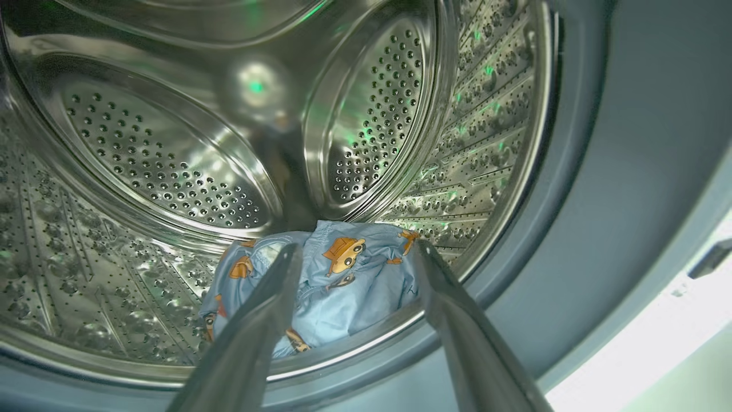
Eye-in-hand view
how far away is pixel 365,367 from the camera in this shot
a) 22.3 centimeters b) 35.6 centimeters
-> a) 22.3 centimeters
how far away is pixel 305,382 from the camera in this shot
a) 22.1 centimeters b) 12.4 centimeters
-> a) 22.1 centimeters
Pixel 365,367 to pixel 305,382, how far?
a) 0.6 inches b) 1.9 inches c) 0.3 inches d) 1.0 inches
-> b) 1.9 inches
